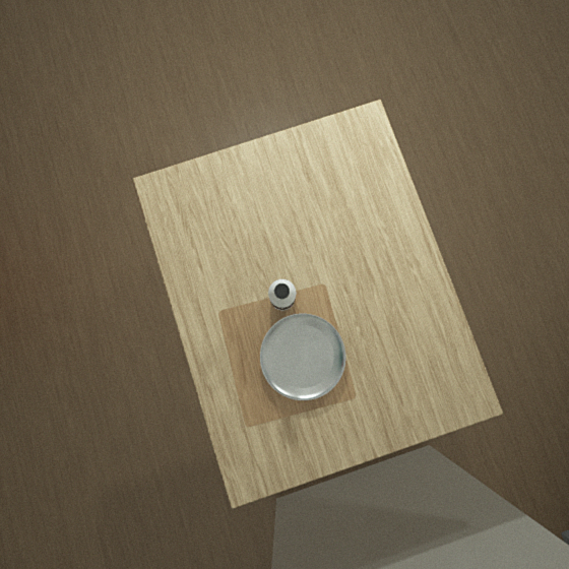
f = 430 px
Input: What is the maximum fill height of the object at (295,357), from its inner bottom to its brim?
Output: About 14 millimetres.
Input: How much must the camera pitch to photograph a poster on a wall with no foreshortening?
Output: About 82 deg.
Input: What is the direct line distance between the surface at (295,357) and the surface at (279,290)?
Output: About 185 millimetres.
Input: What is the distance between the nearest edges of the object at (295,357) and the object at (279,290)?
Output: About 15 millimetres.
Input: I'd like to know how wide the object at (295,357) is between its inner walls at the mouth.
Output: About 179 millimetres.
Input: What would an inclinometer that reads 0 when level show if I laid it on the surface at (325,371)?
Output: About 2 deg.
